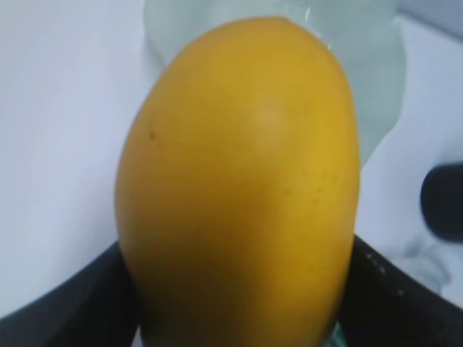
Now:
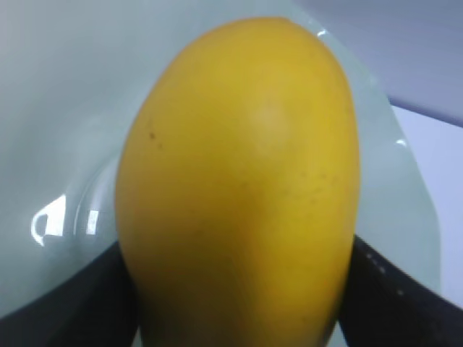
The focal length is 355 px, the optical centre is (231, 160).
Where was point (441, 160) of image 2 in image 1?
[421, 79]
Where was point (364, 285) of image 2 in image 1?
on the gripper
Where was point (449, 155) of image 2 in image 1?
[427, 77]
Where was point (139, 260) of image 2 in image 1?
on the gripper
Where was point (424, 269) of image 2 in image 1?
[399, 139]
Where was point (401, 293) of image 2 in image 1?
on the gripper
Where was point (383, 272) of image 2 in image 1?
on the gripper
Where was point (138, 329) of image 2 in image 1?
on the gripper
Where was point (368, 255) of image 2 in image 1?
on the gripper
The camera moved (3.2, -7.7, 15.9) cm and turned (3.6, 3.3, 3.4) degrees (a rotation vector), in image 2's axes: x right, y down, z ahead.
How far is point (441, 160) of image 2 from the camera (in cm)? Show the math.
Match in image 1: (421, 79)
Lens distortion: small
With the camera's turn undone = (421, 79) rotated by (-3.6, -3.3, -3.4) degrees = (389, 94)
Shift in y = 94 - 160 = -66 px
Pixels from centre = 94 - 160 = -66 px
Depth = (focal length × move down - pixels from centre × move ahead) / shift = (355 × (-7.7) - (-66) × 15.9) / (-66) = (-2733.5 - (-1049.4)) / (-66) = -1684.1 / (-66) = 25.5 cm
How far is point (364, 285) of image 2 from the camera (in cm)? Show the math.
Match in image 1: it moves with the camera, so can't triangulate
Depth ≈ 9.2 cm
